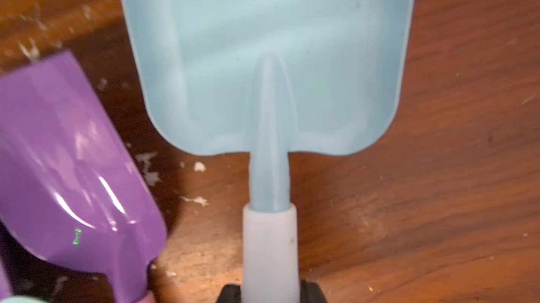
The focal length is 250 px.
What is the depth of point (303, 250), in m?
0.118
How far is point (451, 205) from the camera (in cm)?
11.1
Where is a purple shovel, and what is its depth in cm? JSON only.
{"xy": [25, 131], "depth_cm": 9.9}
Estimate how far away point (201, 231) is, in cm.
12.1
